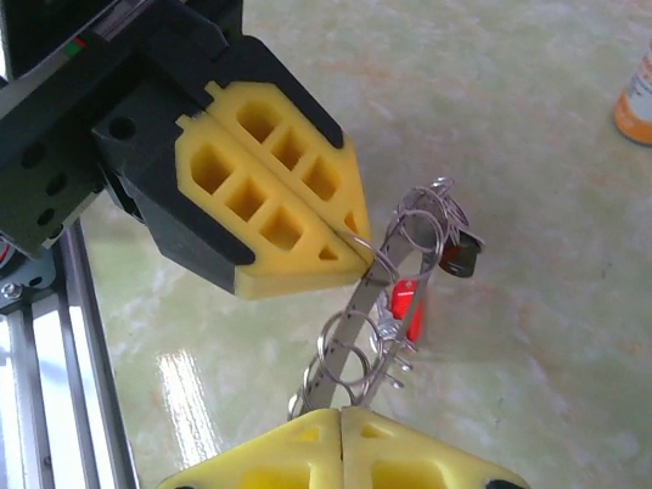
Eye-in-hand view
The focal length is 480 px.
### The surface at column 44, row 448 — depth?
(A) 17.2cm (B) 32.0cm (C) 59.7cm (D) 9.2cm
B

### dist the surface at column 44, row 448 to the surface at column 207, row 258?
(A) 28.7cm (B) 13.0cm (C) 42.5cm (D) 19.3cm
A

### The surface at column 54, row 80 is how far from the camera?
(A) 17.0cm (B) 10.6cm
B

